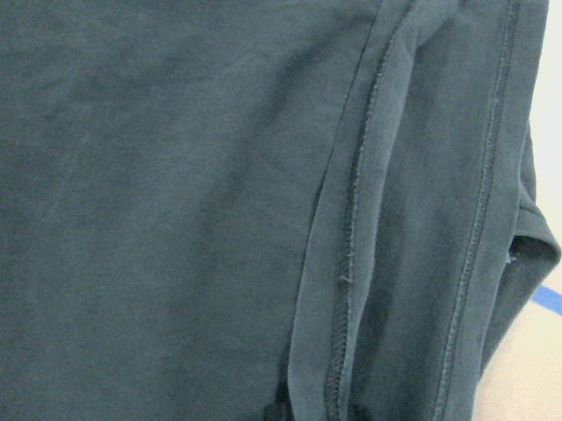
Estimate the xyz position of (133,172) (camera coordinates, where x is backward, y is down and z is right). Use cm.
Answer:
(-18.7, -1.7, -6.9)

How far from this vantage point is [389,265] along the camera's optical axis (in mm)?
188

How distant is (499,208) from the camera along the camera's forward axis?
0.651ft

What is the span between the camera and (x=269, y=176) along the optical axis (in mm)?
194

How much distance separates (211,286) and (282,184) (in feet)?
0.19

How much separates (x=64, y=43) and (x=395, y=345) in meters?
0.21

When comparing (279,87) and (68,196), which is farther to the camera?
(279,87)

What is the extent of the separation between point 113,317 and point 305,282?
0.269 ft

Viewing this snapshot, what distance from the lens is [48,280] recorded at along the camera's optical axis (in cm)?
17.0

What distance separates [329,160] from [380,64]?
0.200 ft

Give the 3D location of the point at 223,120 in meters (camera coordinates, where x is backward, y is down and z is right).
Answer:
(-0.199, -0.043, -0.029)

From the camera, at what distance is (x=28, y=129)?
0.19m

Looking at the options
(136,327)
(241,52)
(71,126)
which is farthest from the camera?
(241,52)

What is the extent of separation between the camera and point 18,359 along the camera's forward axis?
161mm

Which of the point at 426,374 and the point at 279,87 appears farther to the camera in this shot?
the point at 279,87

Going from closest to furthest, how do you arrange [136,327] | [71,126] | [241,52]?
[136,327] < [71,126] < [241,52]

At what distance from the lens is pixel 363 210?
187mm

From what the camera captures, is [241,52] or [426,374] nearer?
[426,374]

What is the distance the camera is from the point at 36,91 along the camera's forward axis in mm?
193

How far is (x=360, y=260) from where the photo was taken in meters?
0.18

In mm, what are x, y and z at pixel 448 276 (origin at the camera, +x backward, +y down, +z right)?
(-186, 31, 76)

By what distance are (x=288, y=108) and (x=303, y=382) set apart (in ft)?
0.42

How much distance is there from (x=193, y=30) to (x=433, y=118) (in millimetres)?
133
